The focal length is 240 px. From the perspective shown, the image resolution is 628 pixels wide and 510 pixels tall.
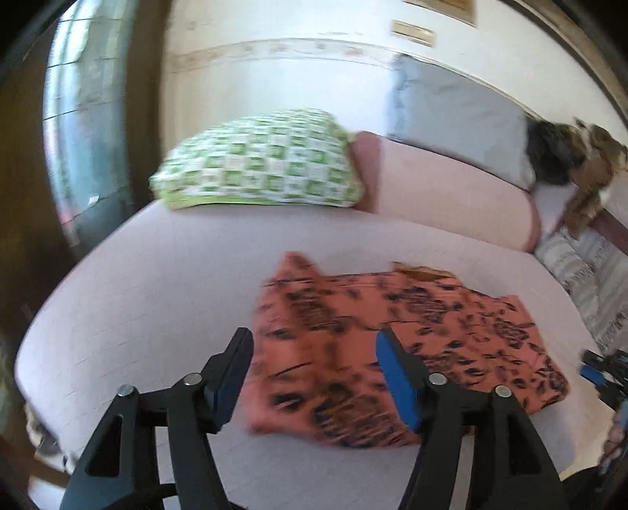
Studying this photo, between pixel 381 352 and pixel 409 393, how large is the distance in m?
0.034

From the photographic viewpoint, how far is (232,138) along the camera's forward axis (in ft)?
1.644

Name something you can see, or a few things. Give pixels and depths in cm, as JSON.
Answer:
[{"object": "pink bolster", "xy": [444, 192], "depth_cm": 63.2}, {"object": "grey pillow", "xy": [459, 114], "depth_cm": 59.7}, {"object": "green-and-white checked pillow", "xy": [263, 165], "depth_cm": 50.0}]

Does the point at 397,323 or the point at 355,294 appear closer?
the point at 397,323

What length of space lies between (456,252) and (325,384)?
19.96 inches

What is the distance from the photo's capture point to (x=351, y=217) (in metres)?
0.596

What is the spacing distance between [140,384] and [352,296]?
28.2cm

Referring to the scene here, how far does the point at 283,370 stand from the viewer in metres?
0.197

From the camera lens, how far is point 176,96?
775mm

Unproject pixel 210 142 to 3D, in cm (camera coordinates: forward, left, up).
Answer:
(49.5, 25.4, 30.9)

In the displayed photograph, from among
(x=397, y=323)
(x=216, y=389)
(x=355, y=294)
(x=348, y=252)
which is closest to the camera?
(x=216, y=389)

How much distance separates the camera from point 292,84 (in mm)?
738

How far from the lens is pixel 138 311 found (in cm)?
26.6

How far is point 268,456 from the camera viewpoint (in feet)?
0.532

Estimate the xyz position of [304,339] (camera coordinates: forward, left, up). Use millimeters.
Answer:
(232, 9, -71)

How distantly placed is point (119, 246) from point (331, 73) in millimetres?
901

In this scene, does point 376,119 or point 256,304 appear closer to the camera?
point 256,304

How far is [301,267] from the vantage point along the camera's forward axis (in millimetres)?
328
